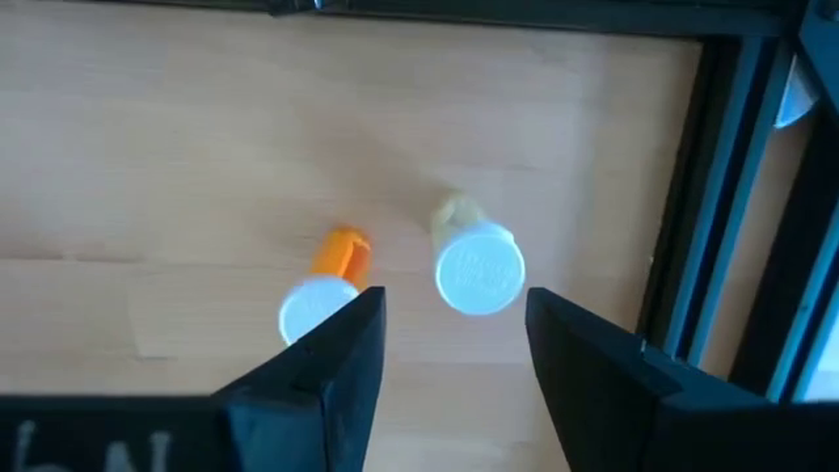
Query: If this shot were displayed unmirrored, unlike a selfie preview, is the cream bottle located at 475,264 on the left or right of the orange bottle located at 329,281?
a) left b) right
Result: b
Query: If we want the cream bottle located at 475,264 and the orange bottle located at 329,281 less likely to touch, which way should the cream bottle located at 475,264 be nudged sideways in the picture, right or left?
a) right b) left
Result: a
